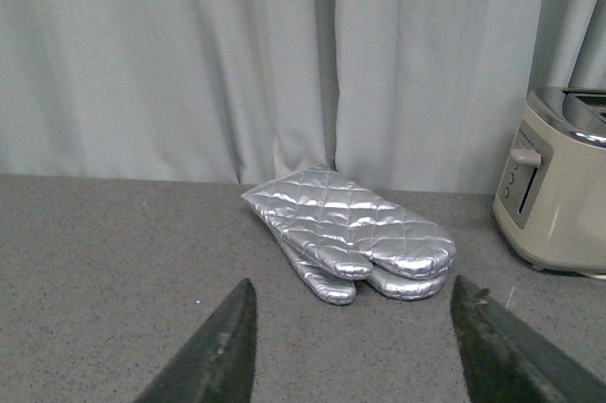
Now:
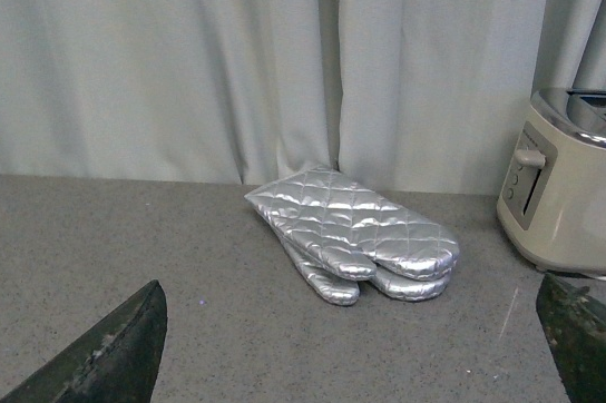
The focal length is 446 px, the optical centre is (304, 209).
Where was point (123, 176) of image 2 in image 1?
[119, 175]
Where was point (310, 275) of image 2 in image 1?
[306, 274]
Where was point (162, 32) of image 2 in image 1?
[158, 31]
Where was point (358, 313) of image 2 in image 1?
[354, 312]
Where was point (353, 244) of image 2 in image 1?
[350, 243]
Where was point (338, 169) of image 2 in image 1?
[334, 168]
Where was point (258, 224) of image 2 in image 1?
[255, 223]
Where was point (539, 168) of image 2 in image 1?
[535, 167]
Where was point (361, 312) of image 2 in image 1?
[357, 311]
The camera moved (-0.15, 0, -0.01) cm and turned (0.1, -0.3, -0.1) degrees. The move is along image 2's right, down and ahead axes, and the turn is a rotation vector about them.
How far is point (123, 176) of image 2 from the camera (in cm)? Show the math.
Match in image 1: (119, 175)
Lens distortion: small
With the camera's turn undone = (119, 175) rotated by (-0.1, 0.3, 0.1) degrees = (122, 176)
Disparity in x = 122 − 123 = -1 px, too small to triangulate
Depth by eye ≈ 71.7 cm
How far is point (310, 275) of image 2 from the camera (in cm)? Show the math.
Match in image 1: (306, 274)
Lens distortion: small
With the camera's turn undone = (306, 274) rotated by (-0.1, 0.3, 0.1) degrees = (308, 275)
Disparity in x = 308 − 310 = -2 px, too small to triangulate
Depth by eye ≈ 50.9 cm
